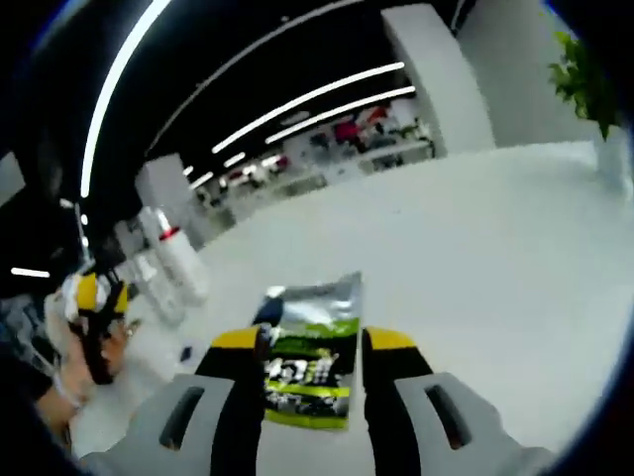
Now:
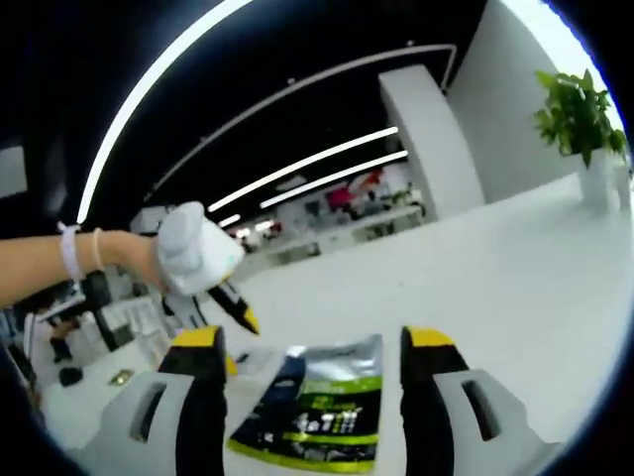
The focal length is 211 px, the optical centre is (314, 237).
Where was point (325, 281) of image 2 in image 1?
[322, 214]
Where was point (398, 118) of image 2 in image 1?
[404, 54]
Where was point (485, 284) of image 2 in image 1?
[484, 229]
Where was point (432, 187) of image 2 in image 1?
[440, 124]
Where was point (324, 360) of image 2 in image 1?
[301, 301]
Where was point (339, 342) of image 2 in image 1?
[319, 281]
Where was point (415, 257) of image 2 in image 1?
[415, 191]
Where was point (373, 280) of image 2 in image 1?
[369, 213]
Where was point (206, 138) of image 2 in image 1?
[201, 84]
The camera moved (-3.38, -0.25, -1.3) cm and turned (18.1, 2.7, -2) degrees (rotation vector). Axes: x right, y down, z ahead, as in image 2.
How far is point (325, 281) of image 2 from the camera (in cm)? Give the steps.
Same point in image 1: (322, 214)
Lens distortion: small
Corrected for the turn = (322, 214) rotated by (-18.1, -2.7, 2) degrees = (312, 281)
Disparity in x = 312 − 325 = -13 px
Pixels from centre = 312 − 314 = -2 px
Depth = (focal length × move right − pixels from centre × move ahead) / disparity = (211 × (-3.38) − (-2) × (-1.3)) / (-13) = (-713.18 − 2.6) / (-13) = -715.78 / (-13) = 55.1 cm
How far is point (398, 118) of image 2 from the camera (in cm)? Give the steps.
Same point in image 1: (404, 54)
Lens distortion: too large to triangulate
Depth ≈ 225.2 cm
